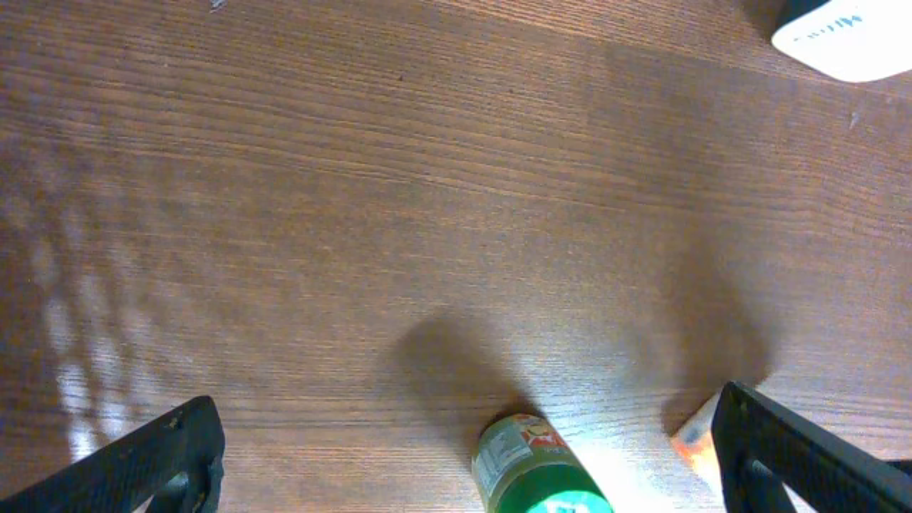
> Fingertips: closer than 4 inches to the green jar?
Nope
